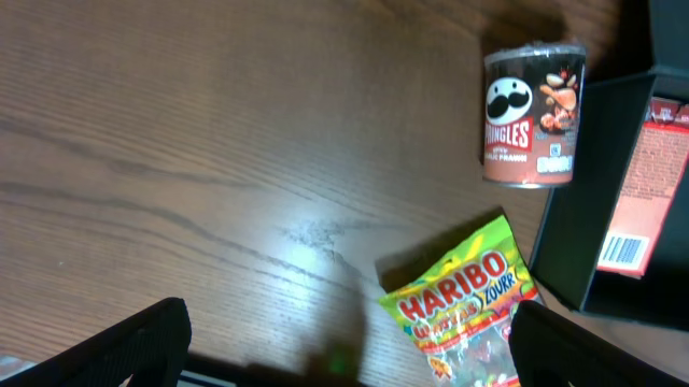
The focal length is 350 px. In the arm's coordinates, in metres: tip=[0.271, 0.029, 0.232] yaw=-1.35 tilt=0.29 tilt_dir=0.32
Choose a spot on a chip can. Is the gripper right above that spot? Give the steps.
Chip can: pixel (534, 73)
Spot straight below the gripper: (352, 186)
Offset right in the image ≈ 0.130 m
Offset up in the image ≈ 0.094 m
Image right, in the arm's axes = (cos(yaw), sin(yaw)) = (cos(-1.35), sin(-1.35)) = (0.219, -0.976)
Image up, in the arm's axes = (-sin(yaw), cos(yaw)) = (0.976, 0.219)
Move = offset right × image right + offset up × image up = 0.130 × (0.219, -0.976) + 0.094 × (0.976, 0.219) = (0.120, -0.106) m
New position = tip + move = (0.271, 0.029) + (0.120, -0.106) = (0.391, -0.077) m
Length of the move = √(0.120² + (-0.106)²) = 0.160 m
Lined up (within 0.02 m)? 0.160 ≥ 0.02, so no
